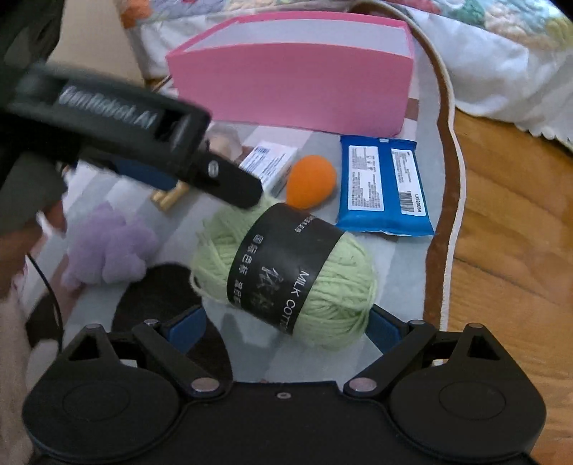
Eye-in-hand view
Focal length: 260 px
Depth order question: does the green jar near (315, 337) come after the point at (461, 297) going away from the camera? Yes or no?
No green jar in view, so I can't say.
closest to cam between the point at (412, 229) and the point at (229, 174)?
The point at (229, 174) is closer.
